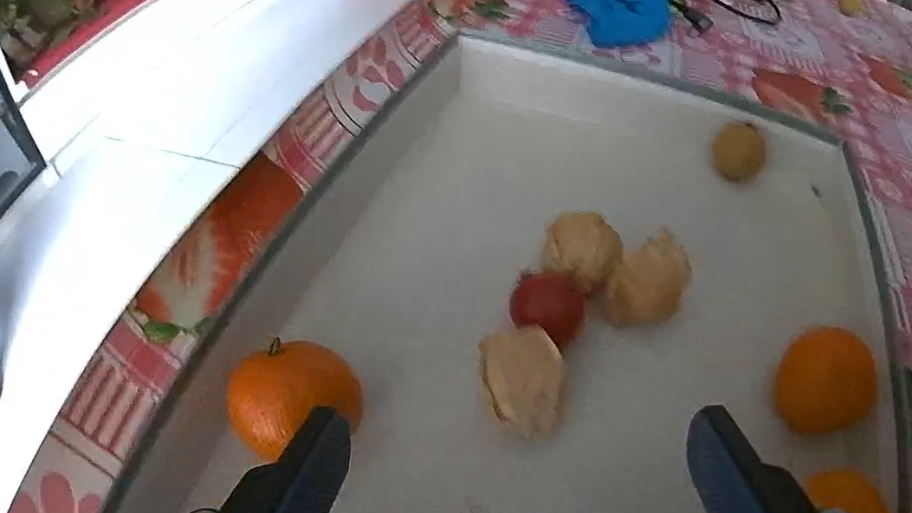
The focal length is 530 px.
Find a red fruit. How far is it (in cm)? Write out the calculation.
Location: (548, 308)
Opposite edges: (515, 286), (584, 321)
Size in pixels = sqrt((584 - 515)^2 + (321 - 286)^2) = 77 px
Real size ≈ 2.5 cm
Distance from the camera = focal length * real size / size in pixels = 530 * 2.5 / 77 = 17.2 cm
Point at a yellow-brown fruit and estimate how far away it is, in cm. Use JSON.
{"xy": [739, 152], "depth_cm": 23.2}
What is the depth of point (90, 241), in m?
0.899
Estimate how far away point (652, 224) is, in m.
0.218
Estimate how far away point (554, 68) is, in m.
0.251
